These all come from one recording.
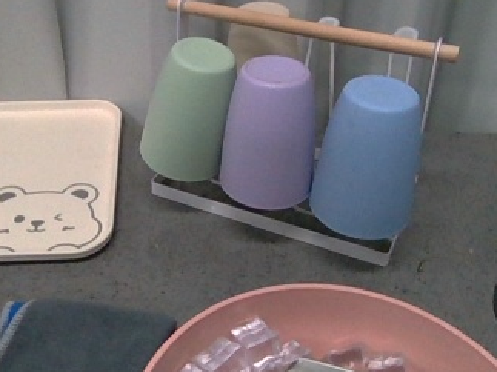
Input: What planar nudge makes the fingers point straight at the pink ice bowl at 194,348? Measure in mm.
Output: Left: 1 millimetre, then down: 191 millimetres.
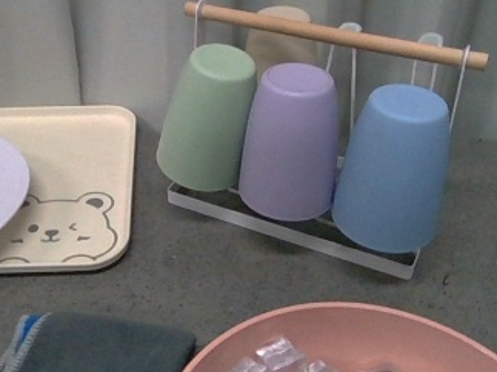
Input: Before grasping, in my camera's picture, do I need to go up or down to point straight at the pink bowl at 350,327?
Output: Down.
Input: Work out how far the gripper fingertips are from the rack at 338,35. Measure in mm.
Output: Approximately 413 millimetres.
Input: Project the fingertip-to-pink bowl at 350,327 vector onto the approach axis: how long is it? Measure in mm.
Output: Approximately 154 millimetres.
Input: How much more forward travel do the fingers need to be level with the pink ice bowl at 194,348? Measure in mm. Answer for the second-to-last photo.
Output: Approximately 150 millimetres.
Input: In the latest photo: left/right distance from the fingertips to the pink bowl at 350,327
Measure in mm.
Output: Right: 81 millimetres.
